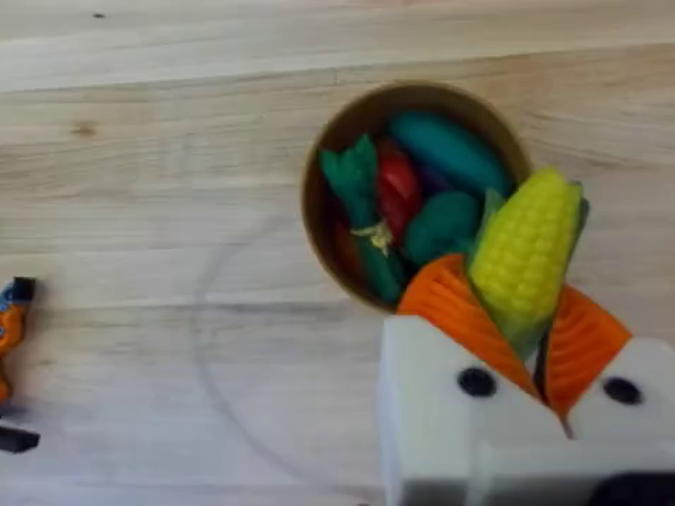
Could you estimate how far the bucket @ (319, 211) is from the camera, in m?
About 0.325 m.

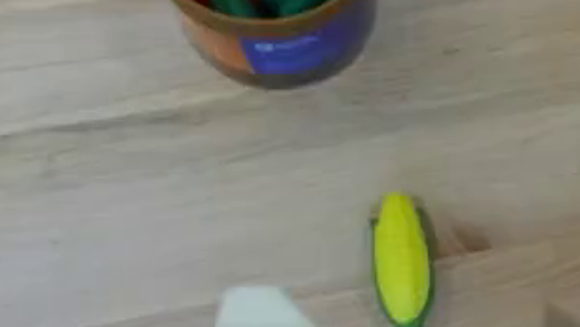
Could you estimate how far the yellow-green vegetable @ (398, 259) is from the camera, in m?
About 0.412 m.

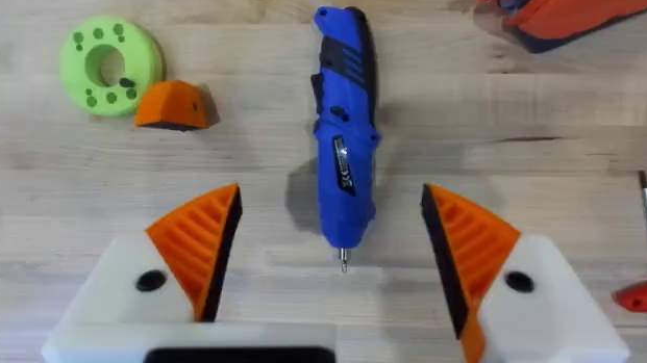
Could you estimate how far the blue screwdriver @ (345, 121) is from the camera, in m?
About 0.311 m.

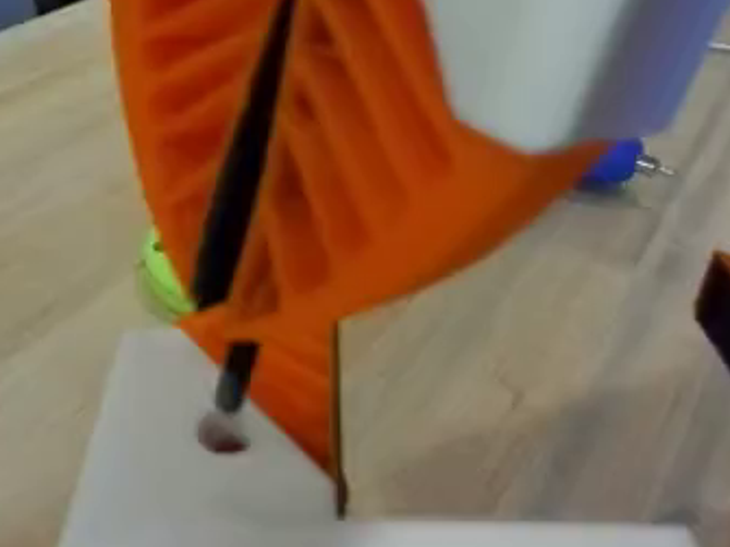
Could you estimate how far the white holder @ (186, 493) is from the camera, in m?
About 0.111 m.

